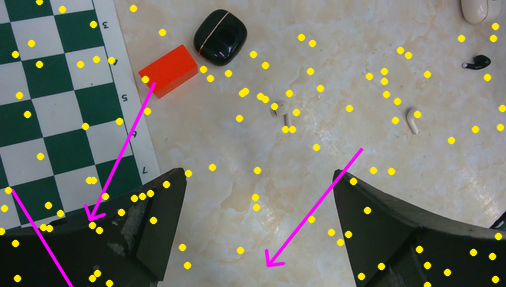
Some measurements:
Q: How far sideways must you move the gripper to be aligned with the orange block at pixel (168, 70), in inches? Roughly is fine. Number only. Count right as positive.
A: -3
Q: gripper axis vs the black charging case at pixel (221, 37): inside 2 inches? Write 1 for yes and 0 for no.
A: 1
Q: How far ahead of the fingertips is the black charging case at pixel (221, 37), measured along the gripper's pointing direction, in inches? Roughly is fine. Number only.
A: 6
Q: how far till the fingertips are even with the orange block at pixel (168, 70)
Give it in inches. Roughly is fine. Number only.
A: 5
